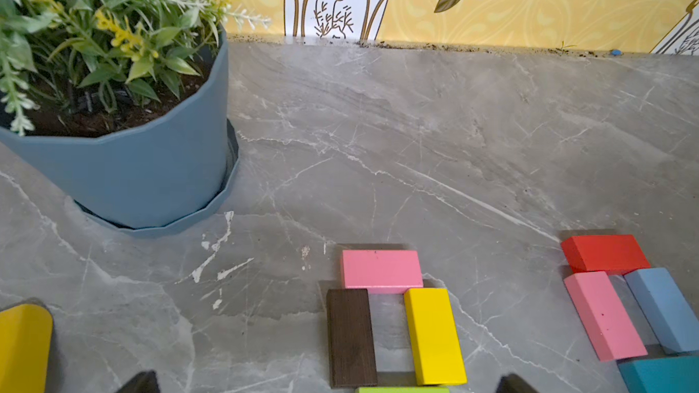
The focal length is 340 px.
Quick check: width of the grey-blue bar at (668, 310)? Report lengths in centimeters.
I'd put it at 3.4 cm.
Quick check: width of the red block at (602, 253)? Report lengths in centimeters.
I'd put it at 3.1 cm.
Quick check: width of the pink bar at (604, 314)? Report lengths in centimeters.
I'd put it at 3.5 cm.
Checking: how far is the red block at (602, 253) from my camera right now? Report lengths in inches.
About 11.4 in from the camera.
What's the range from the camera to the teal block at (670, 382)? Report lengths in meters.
Maybe 0.242 m.
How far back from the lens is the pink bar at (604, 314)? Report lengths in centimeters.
That's 26.5 cm.
